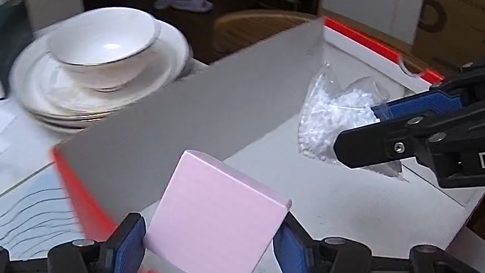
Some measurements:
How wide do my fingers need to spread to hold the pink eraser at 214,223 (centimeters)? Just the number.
3.9
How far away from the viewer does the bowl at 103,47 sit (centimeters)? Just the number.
43.1
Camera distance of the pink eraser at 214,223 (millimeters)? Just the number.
136
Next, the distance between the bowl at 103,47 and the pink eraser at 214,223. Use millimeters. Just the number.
337
